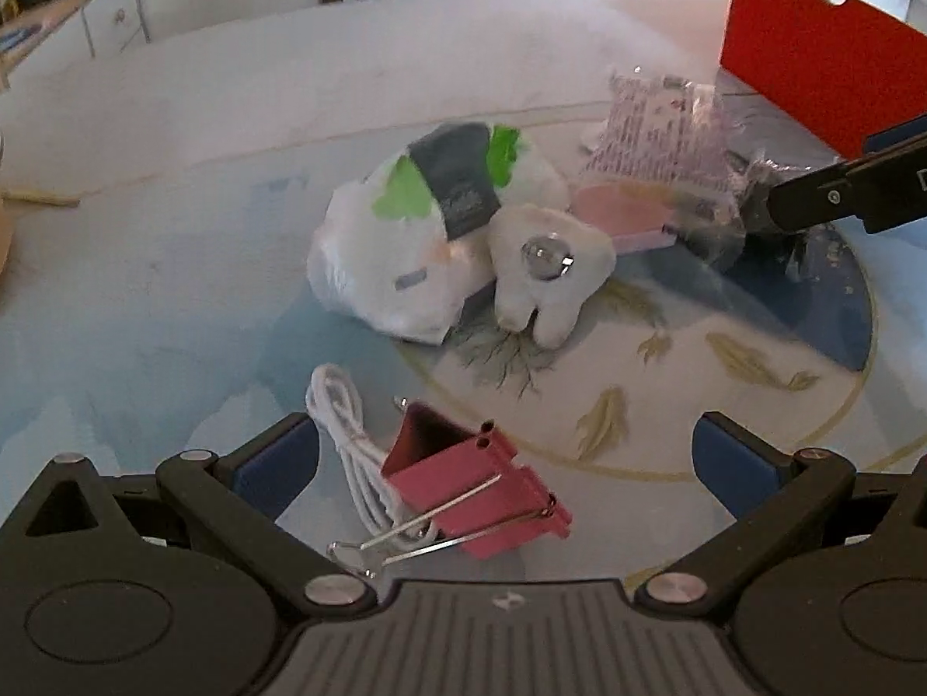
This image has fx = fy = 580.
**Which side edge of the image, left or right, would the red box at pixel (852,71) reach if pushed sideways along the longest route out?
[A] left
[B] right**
[A] left

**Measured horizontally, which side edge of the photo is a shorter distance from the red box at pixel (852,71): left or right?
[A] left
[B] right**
[B] right

